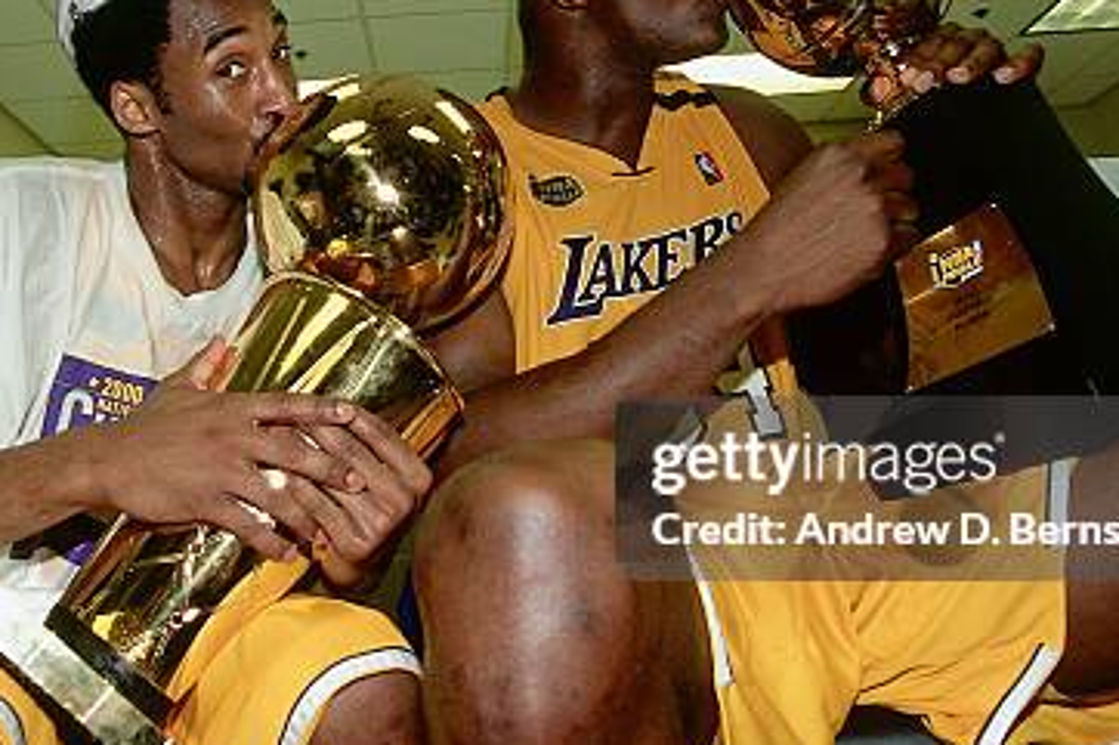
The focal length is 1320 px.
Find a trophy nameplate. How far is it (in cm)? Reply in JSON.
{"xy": [969, 298], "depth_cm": 101.6}
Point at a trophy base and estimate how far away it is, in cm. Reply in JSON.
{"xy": [57, 672], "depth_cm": 84.0}
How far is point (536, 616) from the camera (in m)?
0.803
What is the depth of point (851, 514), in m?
1.151
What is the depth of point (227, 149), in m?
1.334
